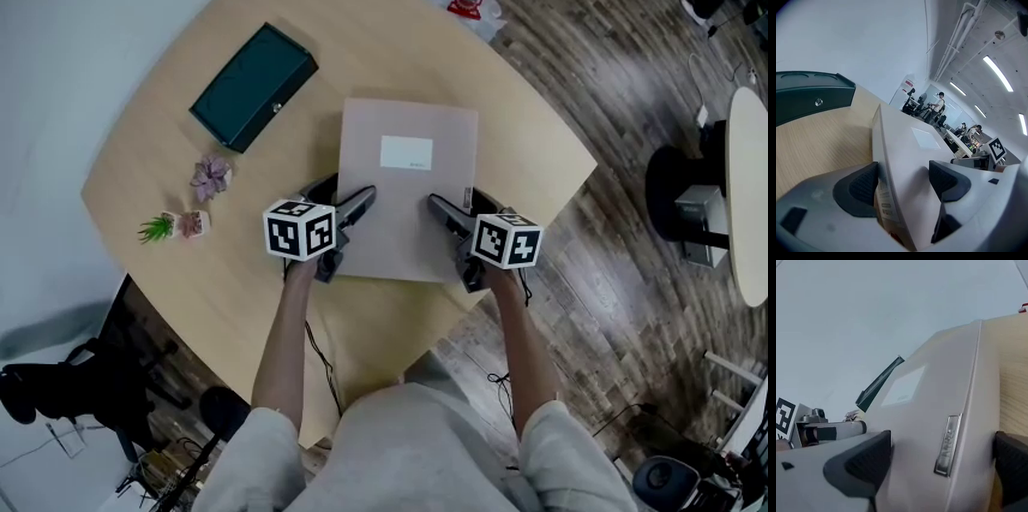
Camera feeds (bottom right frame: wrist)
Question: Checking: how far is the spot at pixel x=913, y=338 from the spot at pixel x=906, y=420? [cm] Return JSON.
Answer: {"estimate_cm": 81.3}

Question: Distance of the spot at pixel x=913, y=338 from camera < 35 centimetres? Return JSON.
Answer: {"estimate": false}

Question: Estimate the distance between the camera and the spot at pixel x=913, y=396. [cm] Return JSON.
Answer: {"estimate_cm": 12.2}

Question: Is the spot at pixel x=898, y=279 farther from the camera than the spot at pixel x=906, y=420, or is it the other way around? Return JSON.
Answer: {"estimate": "spot at pixel x=898, y=279"}

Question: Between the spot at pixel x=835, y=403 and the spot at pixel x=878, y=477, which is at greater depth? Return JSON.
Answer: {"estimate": "spot at pixel x=835, y=403"}

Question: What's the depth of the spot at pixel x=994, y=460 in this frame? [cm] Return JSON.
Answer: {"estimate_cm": 6.5}

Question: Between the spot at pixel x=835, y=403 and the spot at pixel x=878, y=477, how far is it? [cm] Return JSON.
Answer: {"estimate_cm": 102.0}

